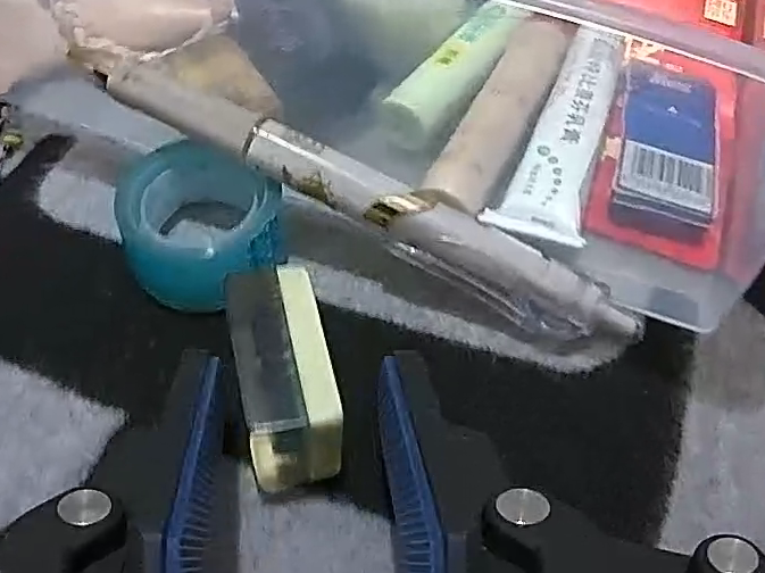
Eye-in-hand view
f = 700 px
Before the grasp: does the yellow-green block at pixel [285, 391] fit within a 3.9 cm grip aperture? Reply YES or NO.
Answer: YES
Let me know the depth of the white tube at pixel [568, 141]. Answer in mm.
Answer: 118 mm
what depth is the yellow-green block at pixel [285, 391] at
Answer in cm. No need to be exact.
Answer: 12 cm
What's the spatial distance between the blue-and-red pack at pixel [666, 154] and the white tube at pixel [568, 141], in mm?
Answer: 18 mm
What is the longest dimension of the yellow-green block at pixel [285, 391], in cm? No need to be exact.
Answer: 4 cm
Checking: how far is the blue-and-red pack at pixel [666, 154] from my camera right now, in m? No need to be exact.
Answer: 0.11 m
